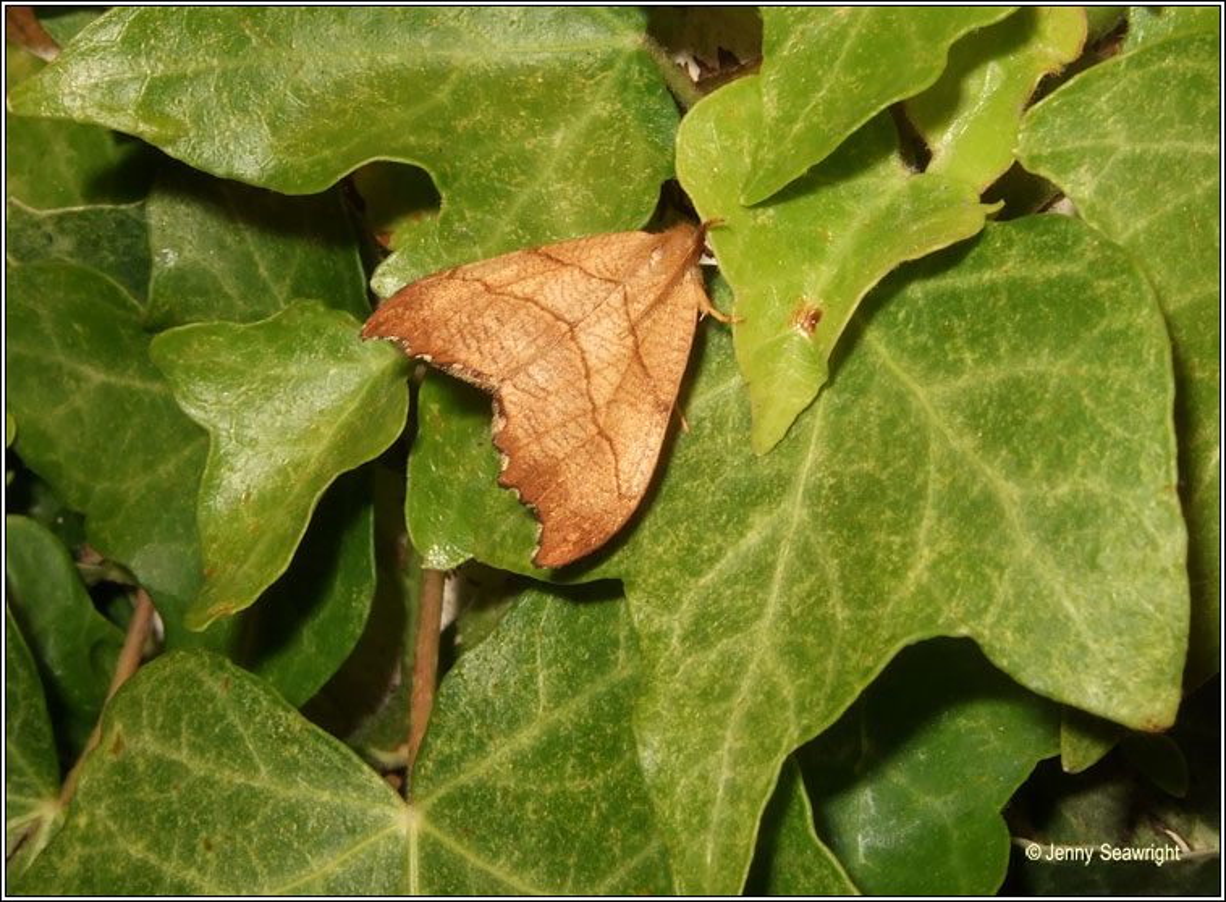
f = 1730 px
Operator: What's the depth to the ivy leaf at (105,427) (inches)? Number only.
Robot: 3.9
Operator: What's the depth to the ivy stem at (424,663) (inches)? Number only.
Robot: 3.7
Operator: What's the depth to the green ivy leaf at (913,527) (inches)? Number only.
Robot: 3.1
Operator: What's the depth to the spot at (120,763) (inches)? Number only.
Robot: 3.6
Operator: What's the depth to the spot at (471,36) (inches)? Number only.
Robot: 3.3
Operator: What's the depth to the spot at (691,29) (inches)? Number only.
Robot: 3.5
